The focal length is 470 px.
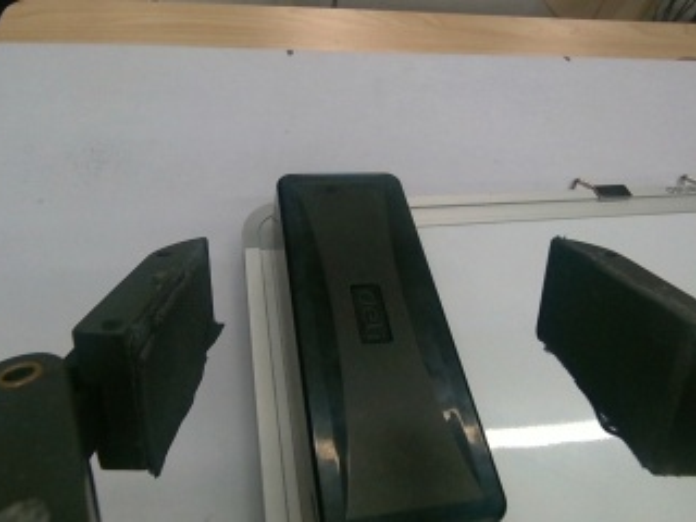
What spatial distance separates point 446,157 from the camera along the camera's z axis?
25.6 centimetres

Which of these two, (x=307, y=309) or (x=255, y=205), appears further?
(x=255, y=205)

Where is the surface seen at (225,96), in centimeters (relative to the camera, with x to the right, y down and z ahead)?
(-6.9, -9.3, 26.2)

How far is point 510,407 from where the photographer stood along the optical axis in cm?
16.9

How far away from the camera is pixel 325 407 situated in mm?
128

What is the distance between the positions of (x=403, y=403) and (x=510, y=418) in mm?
56

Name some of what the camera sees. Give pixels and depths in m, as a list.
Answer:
- black oblong plastic whiteboard eraser [373, 336]: 0.143 m

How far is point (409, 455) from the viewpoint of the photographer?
0.12 metres

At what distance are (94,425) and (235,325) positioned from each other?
4.39 inches

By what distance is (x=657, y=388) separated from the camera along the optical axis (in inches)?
2.97

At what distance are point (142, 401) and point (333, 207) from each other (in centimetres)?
11.4

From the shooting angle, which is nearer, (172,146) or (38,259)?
(38,259)

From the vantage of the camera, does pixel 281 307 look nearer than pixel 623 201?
Yes

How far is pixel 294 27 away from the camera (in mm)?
352

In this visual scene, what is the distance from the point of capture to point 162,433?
0.243 feet

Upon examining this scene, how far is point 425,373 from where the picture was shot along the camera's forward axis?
0.14 metres

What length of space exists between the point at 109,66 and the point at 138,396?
0.26m

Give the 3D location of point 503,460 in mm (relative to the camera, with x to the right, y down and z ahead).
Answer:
(51, 66, 158)
